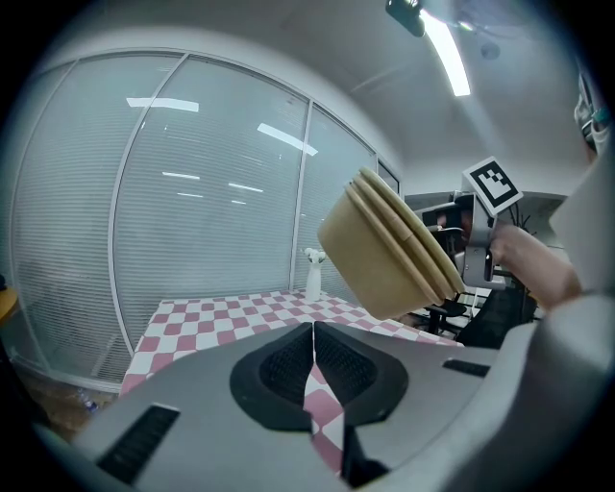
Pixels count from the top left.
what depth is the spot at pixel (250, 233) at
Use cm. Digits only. 83.2
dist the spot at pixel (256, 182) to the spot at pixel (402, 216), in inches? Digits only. 36.1
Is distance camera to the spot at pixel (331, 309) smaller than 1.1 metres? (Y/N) Y
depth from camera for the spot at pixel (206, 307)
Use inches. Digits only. 23.1
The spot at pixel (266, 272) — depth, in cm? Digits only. 91.7
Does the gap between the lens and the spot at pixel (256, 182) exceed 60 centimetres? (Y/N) Y
